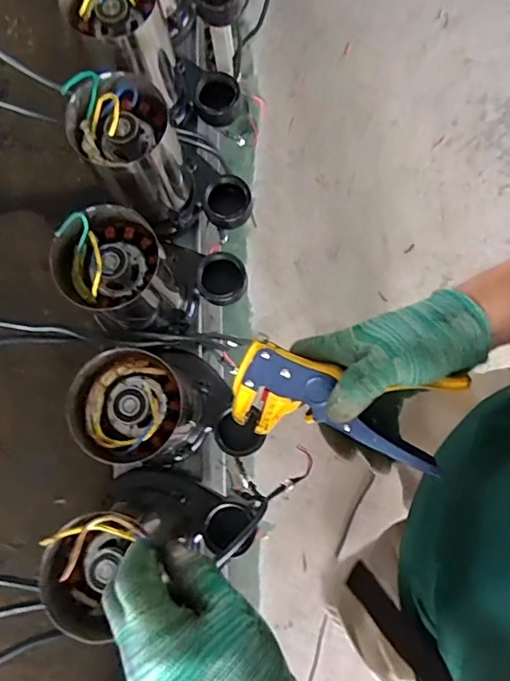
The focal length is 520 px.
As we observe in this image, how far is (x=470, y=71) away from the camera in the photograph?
1.488 m

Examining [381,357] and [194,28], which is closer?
[381,357]

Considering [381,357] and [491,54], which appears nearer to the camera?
[381,357]

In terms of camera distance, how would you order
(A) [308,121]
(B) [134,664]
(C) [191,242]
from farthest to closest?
(A) [308,121], (C) [191,242], (B) [134,664]

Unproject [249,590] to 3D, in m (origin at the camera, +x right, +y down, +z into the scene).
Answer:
(-0.013, 0.613, 1.304)

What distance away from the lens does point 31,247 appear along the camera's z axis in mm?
639

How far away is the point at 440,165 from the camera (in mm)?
1426

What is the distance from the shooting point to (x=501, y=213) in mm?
1423

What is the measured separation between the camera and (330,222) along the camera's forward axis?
1414 mm

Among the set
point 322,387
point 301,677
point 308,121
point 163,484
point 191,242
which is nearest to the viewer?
point 322,387

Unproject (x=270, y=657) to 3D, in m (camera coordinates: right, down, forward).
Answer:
(0.010, 0.196, 0.330)

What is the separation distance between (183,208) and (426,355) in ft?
1.179

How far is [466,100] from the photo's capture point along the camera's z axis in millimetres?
1495

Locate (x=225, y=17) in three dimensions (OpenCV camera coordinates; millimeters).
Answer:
(-35, -394, 624)

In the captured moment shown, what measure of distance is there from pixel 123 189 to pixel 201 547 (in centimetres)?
36.5

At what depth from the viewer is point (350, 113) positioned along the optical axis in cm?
143.3

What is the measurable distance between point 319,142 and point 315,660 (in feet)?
4.365

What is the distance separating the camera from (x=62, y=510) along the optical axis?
0.582 meters

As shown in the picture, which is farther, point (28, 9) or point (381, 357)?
point (28, 9)

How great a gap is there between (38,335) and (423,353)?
343mm

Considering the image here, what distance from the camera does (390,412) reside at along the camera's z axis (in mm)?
421

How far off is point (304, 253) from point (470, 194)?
496mm

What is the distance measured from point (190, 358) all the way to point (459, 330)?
30.5 cm
